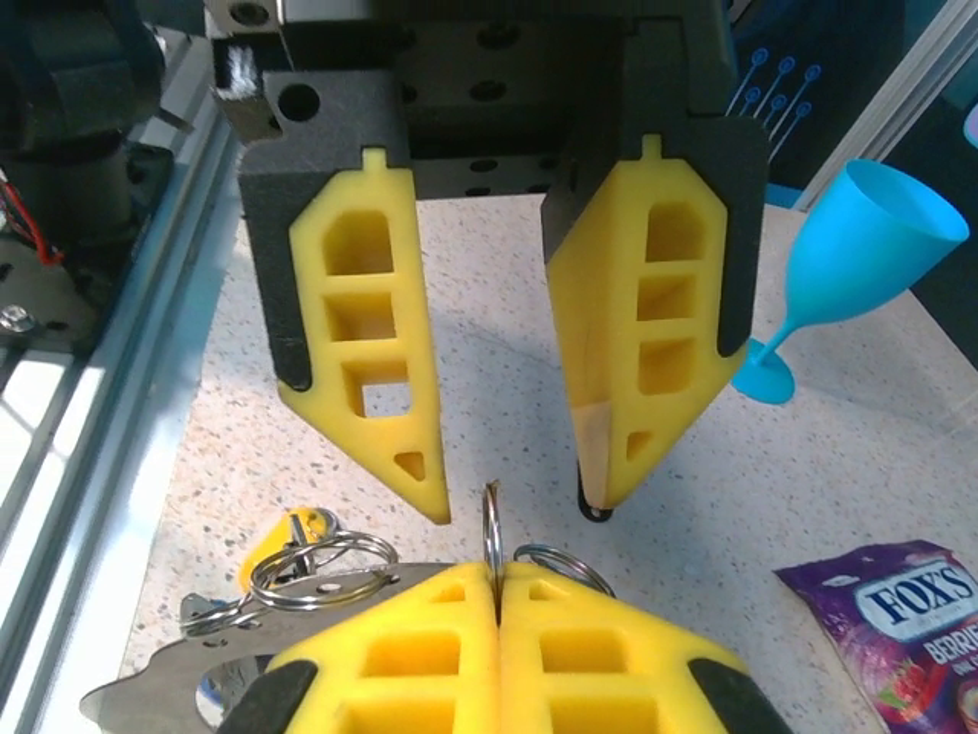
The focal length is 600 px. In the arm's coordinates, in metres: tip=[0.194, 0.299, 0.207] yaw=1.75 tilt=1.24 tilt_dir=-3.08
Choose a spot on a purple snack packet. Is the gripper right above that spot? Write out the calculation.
Purple snack packet: pixel (894, 607)
Where the gripper would land: below the image
Offset right in the image: about 0.290 m
Offset up in the image: about 0.095 m
Image right, in the arm's axes = (cos(yaw), sin(yaw)) = (cos(1.75), sin(1.75)) = (-0.178, 0.984)
Image up, in the arm's axes = (-sin(yaw), cos(yaw)) = (-0.984, -0.178)
Move = offset right * image right + offset up * image up = 0.290 * (-0.178, 0.984) + 0.095 * (-0.984, -0.178) = (-0.145, 0.268) m
Target = tip + move = (0.194, 0.299) + (-0.145, 0.268) = (0.049, 0.567) m
Length of the move = sqrt((-0.145)^2 + 0.268^2) = 0.305 m
Lined up (within 0.02 m)? 0.305 >= 0.02, so no
